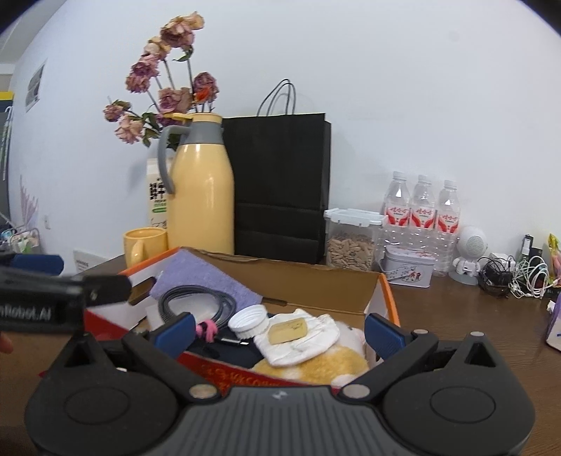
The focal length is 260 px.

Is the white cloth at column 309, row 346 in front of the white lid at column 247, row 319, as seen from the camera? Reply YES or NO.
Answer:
YES.
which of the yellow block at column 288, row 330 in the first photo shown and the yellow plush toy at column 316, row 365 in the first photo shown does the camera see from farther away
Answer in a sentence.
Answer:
Between the yellow block at column 288, row 330 in the first photo shown and the yellow plush toy at column 316, row 365 in the first photo shown, the object deeper in the scene is the yellow block.
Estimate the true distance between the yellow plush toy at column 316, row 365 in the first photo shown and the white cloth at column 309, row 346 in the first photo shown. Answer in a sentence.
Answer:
The segment joining the yellow plush toy at column 316, row 365 in the first photo shown and the white cloth at column 309, row 346 in the first photo shown has a length of 1.8 centimeters.
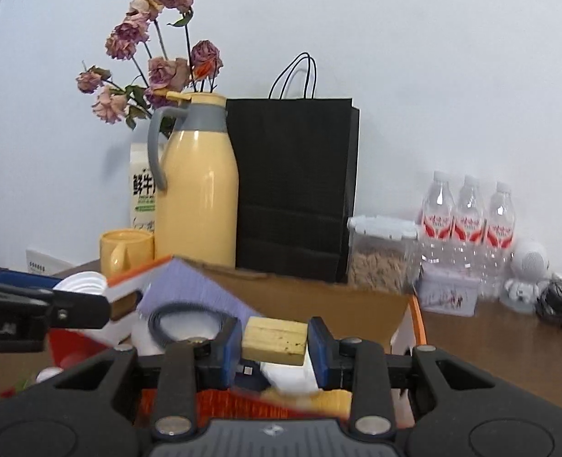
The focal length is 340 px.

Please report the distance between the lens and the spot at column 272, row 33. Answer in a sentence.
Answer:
The picture puts the spot at column 272, row 33 at a depth of 66.6 centimeters.
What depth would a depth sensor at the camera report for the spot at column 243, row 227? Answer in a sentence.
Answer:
From where the picture was taken, the spot at column 243, row 227 is about 63.8 centimeters away.
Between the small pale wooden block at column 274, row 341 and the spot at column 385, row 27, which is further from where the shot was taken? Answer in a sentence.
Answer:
Between the spot at column 385, row 27 and the small pale wooden block at column 274, row 341, the object deeper in the scene is the spot at column 385, row 27.
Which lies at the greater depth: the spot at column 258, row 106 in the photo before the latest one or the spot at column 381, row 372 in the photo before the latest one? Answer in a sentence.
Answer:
Given the spot at column 258, row 106 in the photo before the latest one and the spot at column 381, row 372 in the photo before the latest one, the farther one from the lens is the spot at column 258, row 106 in the photo before the latest one.
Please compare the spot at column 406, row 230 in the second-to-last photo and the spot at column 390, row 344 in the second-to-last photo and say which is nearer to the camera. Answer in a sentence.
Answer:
Measured from the camera, the closer of the spot at column 406, row 230 in the second-to-last photo and the spot at column 390, row 344 in the second-to-last photo is the spot at column 390, row 344 in the second-to-last photo.
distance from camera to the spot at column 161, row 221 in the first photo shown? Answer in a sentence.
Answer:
The spot at column 161, row 221 in the first photo shown is at a depth of 58.7 centimeters.
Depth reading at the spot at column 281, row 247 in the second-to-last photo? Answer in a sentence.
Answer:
The distance between the lens and the spot at column 281, row 247 in the second-to-last photo is 57.1 centimeters.
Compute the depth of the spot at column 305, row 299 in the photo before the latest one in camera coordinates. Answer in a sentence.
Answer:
The camera is separated from the spot at column 305, row 299 in the photo before the latest one by 39.0 centimeters.
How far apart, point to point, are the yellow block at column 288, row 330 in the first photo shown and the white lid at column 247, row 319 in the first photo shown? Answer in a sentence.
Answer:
From the yellow block at column 288, row 330 in the first photo shown to the white lid at column 247, row 319 in the first photo shown it is 5.1 centimeters.
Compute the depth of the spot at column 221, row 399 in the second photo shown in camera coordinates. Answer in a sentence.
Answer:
The distance between the lens and the spot at column 221, row 399 in the second photo shown is 19.9 centimeters.
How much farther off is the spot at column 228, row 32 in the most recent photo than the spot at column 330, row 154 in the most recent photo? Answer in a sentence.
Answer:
Seen from the camera, the spot at column 228, row 32 in the most recent photo lies further off than the spot at column 330, row 154 in the most recent photo by about 14.3 centimeters.
